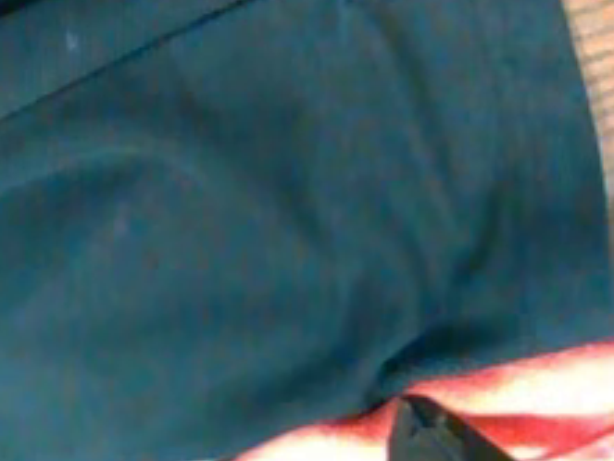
| farther of pixel (212, 73) and pixel (429, 415) | Pixel (212, 73) |
| range pixel (429, 415) to pixel (212, 73) | 5.7 inches |
| distance camera to pixel (240, 176) | 9.2 inches |
| distance camera to pixel (537, 354) | 9.0 inches |
| camera depth of pixel (312, 281) | 9.6 inches |
